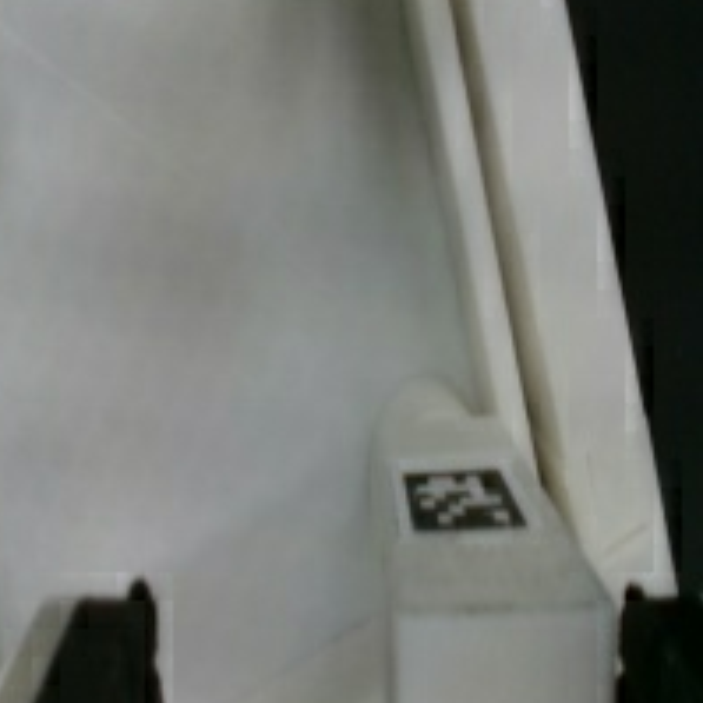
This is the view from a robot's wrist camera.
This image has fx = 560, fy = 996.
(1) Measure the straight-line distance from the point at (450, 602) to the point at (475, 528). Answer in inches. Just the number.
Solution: 0.7
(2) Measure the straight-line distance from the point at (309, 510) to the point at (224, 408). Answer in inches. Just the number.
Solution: 1.2
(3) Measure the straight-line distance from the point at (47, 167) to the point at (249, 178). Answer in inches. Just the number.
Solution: 2.2
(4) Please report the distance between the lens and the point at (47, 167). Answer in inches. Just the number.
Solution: 6.1
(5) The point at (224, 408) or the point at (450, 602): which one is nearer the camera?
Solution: point at (450, 602)
